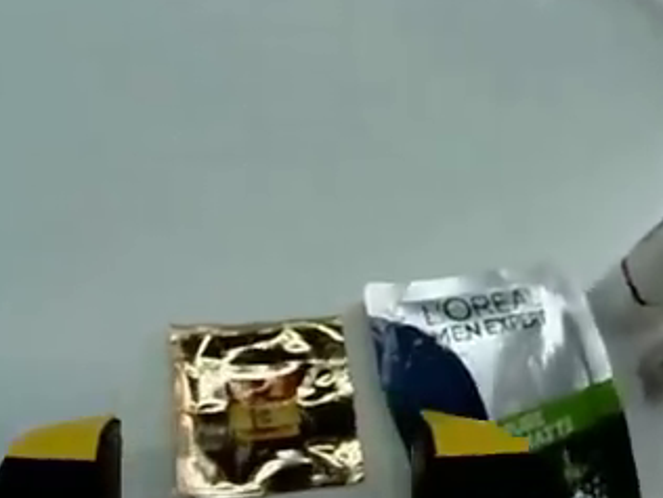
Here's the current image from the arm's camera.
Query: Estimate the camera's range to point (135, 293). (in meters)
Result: 0.157 m
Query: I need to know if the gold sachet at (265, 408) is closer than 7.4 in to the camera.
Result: Yes
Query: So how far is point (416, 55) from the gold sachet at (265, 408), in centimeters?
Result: 24.0 cm
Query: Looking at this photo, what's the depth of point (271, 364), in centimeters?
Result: 15.2 cm
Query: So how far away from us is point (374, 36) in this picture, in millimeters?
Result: 279 mm
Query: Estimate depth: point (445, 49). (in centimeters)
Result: 29.0 cm
